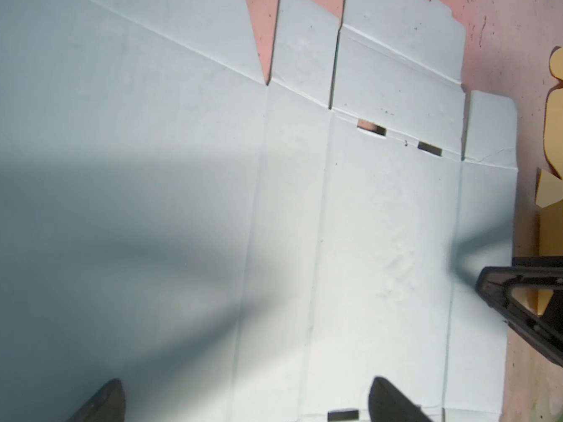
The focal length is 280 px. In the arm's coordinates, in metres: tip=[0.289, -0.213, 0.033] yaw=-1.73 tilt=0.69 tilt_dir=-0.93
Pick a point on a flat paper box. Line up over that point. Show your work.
Flat paper box: at (114, 173)
Where the gripper would land: (210, 361)
Gap right in the image ≈ -0.035 m
Gap up in the image ≈ 0.069 m
Image right, in the arm's axes = (cos(yaw), sin(yaw)) = (cos(-1.73), sin(-1.73)) = (-0.159, -0.987)
Image up, in the arm's axes = (-sin(yaw), cos(yaw)) = (0.987, -0.159)
Move = gap right × image right + gap up × image up = -0.035 × (-0.159, -0.987) + 0.069 × (0.987, -0.159) = (0.074, 0.024) m
Goal = tip + move = (0.289, -0.213) + (0.074, 0.024) = (0.363, -0.189) m
Distance to move = √(0.074² + 0.024²) = 0.078 m
Lined up to begin with (within 0.02 m)? 0.078 ≥ 0.02, so no
